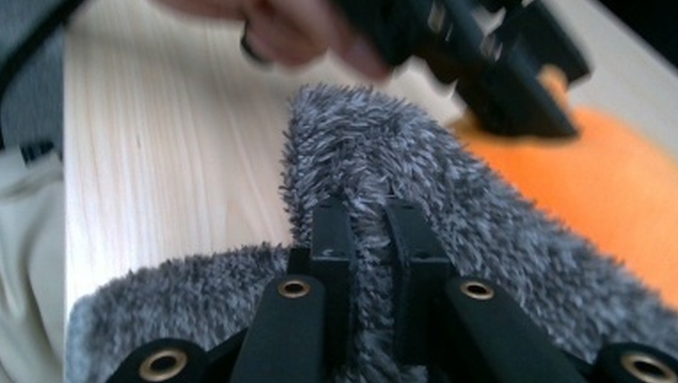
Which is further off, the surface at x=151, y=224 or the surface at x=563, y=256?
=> The surface at x=151, y=224.
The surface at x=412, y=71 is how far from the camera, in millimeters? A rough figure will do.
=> About 296 mm.
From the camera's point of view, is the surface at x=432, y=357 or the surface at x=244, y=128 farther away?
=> The surface at x=244, y=128.
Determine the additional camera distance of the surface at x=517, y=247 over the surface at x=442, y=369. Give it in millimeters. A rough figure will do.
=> About 21 mm.
